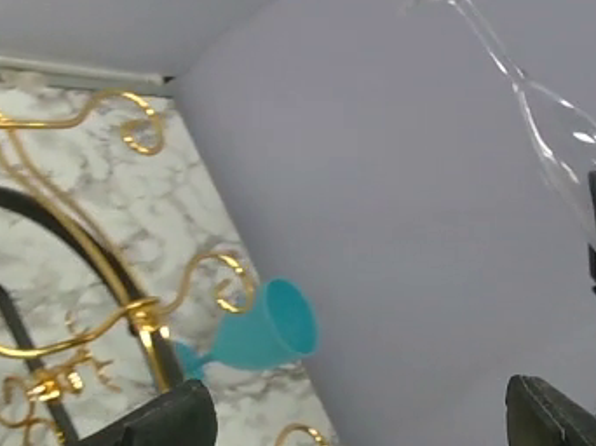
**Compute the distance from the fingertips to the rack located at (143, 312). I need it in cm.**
23.3 centimeters

